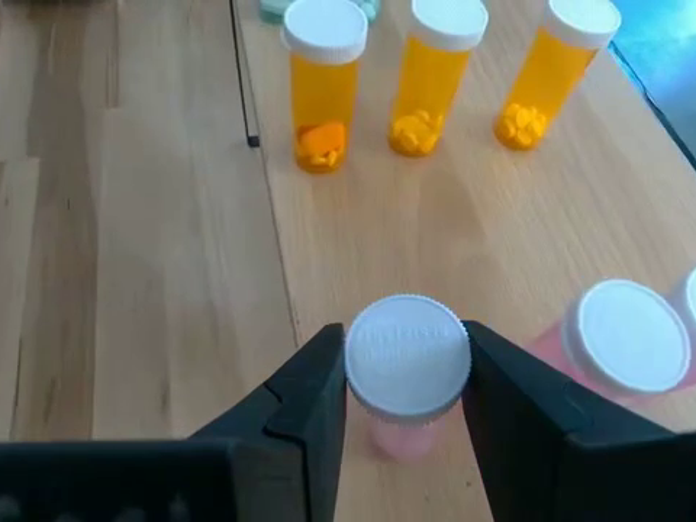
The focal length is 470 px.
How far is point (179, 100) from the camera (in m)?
0.400
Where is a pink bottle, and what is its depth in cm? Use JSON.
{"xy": [406, 380], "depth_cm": 9.0}
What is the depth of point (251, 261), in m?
0.334
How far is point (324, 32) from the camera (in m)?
0.143
